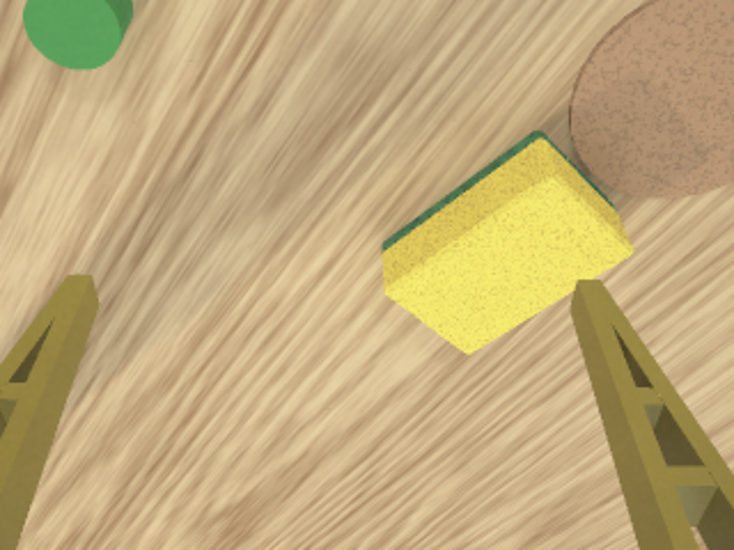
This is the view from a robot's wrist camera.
Report the depth value at the coaster near (696, 88).
1: 324 millimeters
2: 220 millimeters
3: 477 millimeters
1

So how far away from us is pixel (310, 301) in this picture?
1: 409 millimeters
2: 164 millimeters
3: 259 millimeters
1

Tell me: the cap near (79, 14) or the sponge near (503, 246), which is nearer the camera?
1: the cap
2: the sponge
1

Identify the one closer to the camera: pixel (145, 8) or pixel (269, 390).
1: pixel (269, 390)
2: pixel (145, 8)
2

I want the one farther from the camera, pixel (517, 473) or pixel (586, 118).
1: pixel (517, 473)
2: pixel (586, 118)
1

nearer the camera? pixel (634, 90) or pixel (216, 331)
1: pixel (634, 90)
2: pixel (216, 331)
1

Please give distance of the cap near (79, 14) from the sponge near (503, 246).
1: 194 millimeters
2: 93 millimeters
3: 44 millimeters
1

